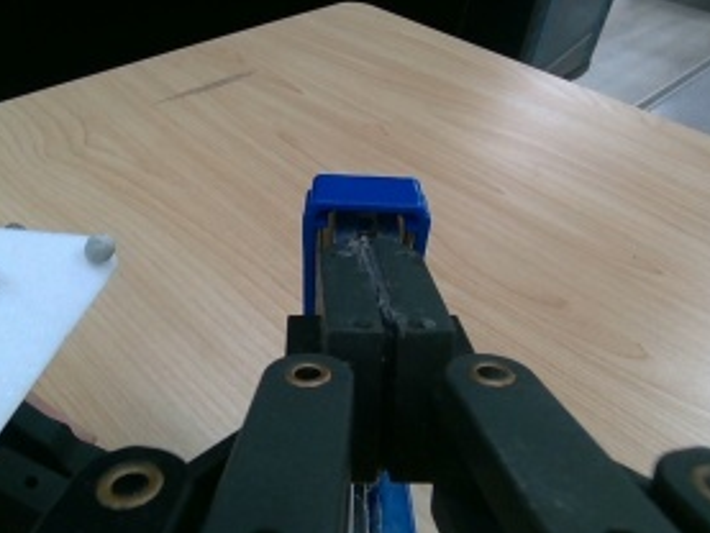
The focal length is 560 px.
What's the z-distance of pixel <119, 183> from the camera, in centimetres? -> 32.6 centimetres
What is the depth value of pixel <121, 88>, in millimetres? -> 410 millimetres
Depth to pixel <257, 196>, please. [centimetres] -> 32.8 centimetres
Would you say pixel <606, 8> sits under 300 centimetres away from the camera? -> yes
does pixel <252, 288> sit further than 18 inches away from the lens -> no
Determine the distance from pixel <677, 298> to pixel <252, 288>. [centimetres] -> 21.9 centimetres
